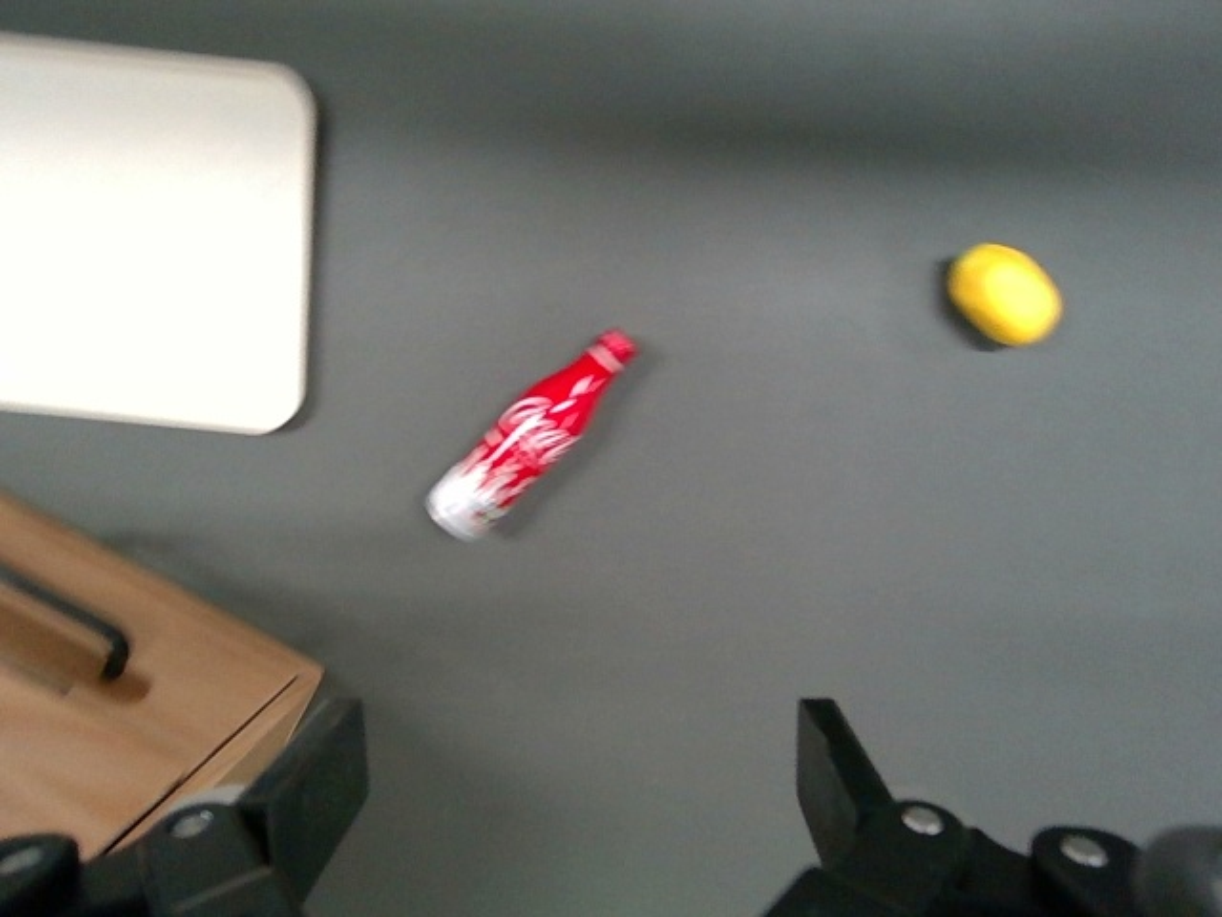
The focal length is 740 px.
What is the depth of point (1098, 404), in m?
0.572
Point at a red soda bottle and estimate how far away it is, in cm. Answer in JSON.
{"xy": [548, 415], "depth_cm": 53.4}
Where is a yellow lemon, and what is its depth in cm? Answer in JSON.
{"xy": [999, 287], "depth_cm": 51.9}
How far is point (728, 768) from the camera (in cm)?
62.6
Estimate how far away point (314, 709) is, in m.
0.618
